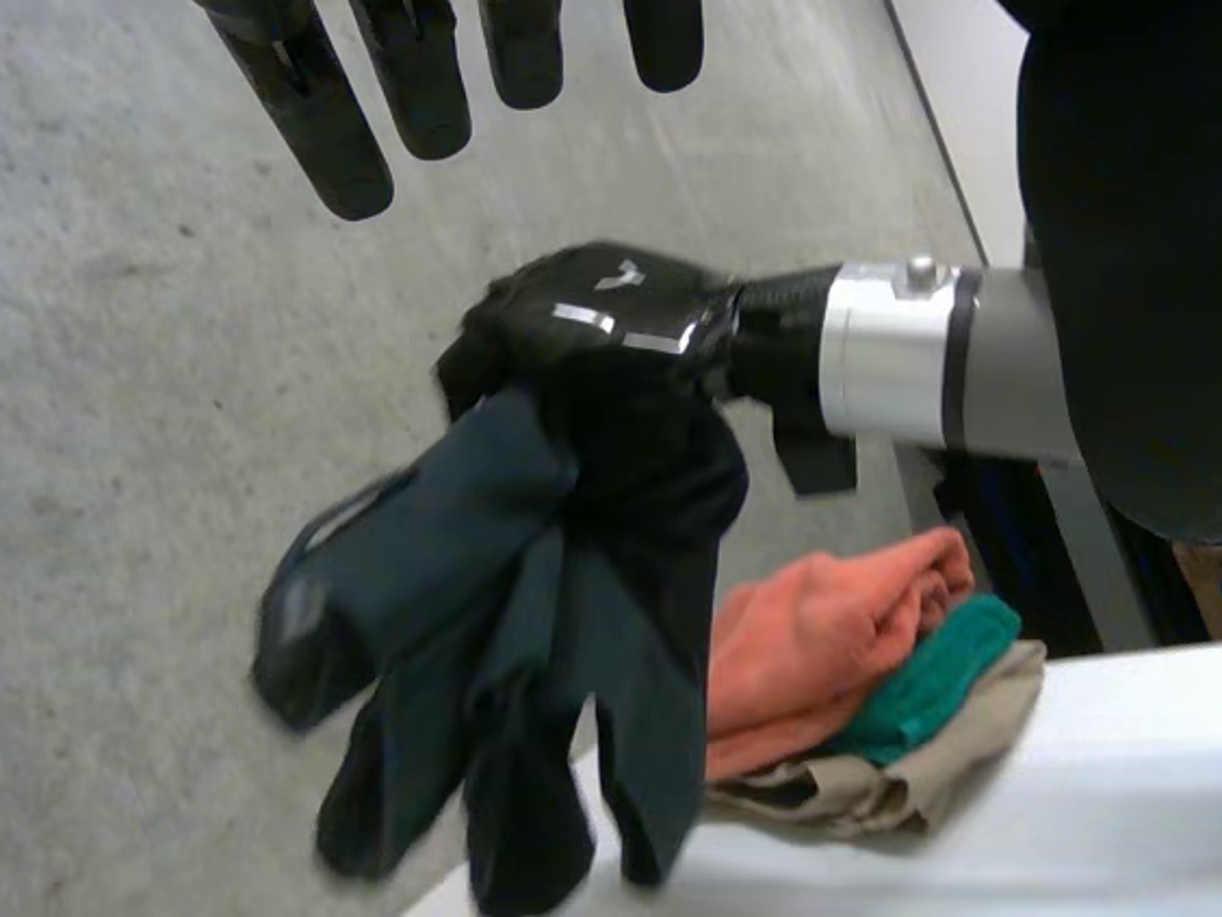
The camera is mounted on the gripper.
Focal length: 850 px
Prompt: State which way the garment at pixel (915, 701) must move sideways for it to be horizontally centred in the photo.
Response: left

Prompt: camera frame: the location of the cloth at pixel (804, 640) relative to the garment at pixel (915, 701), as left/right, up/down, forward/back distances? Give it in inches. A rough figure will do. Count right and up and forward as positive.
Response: -3, +1, +1

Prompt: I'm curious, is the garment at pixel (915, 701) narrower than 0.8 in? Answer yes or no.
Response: No.

